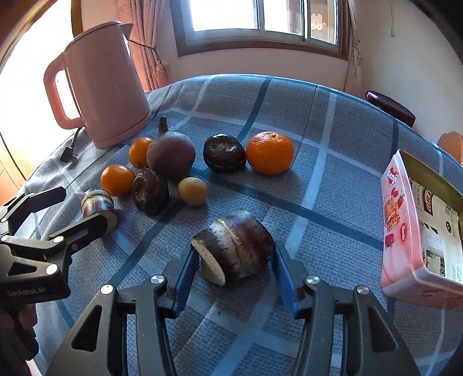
Taking min over x of the image's centre point and the pink kettle, which would be picked, the centre or the object? Answer: the object
Were the small yellow-brown fruit @ x=192, y=189 swapped with the pink kettle, would the small yellow-brown fruit @ x=192, y=189 move toward the left side of the frame? Answer: yes
Suppose the image is a map with north at the top. Is the small yellow-brown fruit @ x=192, y=189 north of the pink kettle? Answer: no
